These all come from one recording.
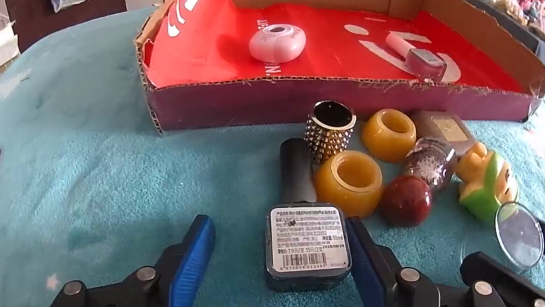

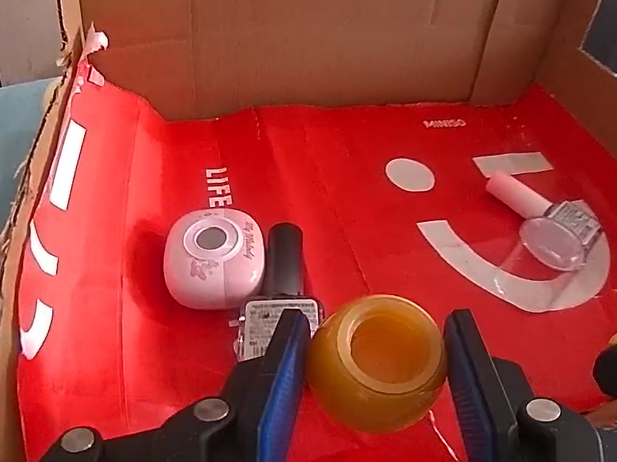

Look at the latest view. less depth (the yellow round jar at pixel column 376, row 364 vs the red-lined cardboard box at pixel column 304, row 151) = yellow round jar
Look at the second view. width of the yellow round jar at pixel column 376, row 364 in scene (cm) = 3.3
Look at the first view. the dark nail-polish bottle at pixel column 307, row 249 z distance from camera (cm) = 9.7
